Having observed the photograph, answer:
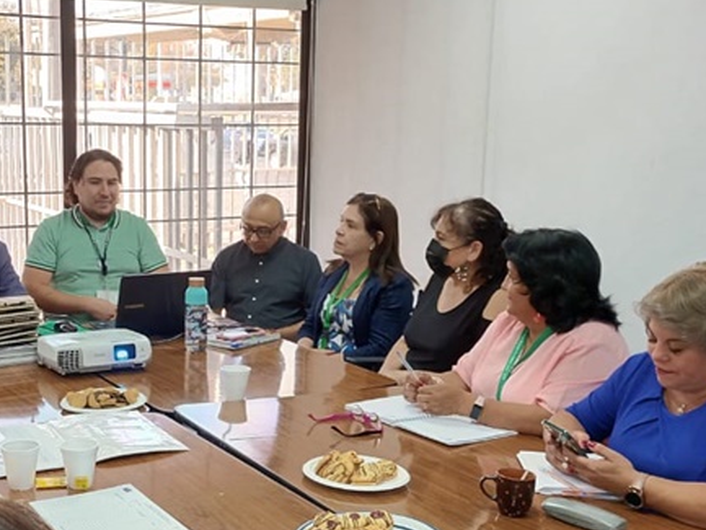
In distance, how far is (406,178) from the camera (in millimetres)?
5223

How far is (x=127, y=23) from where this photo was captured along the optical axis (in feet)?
17.8

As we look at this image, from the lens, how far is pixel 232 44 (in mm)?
5839

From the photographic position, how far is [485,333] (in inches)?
119

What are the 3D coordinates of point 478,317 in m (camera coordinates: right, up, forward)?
(0.39, -0.17, 3.27)

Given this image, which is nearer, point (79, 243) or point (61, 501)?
point (61, 501)

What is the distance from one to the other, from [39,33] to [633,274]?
3134 mm

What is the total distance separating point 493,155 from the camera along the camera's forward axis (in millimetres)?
4735

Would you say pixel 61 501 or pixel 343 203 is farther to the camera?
pixel 343 203

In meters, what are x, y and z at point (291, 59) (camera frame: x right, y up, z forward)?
(-0.37, 1.19, 5.94)

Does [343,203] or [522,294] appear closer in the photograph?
[522,294]

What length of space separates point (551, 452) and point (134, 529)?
0.88 meters

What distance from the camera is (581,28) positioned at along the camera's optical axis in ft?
14.2

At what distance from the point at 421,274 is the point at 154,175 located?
1.63 metres

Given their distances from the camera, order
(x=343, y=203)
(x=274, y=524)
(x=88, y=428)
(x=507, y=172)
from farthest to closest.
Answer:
1. (x=343, y=203)
2. (x=507, y=172)
3. (x=88, y=428)
4. (x=274, y=524)

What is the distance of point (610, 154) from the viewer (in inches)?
166

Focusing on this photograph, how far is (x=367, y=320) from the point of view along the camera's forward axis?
363cm

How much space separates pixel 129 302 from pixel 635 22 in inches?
88.9

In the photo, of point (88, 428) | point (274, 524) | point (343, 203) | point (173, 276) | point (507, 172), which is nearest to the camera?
point (274, 524)

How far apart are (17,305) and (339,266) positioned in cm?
127

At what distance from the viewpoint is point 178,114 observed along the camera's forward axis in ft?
18.8

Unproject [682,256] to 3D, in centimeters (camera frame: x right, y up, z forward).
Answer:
(121, 3, 396)

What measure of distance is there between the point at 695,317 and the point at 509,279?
0.73 metres
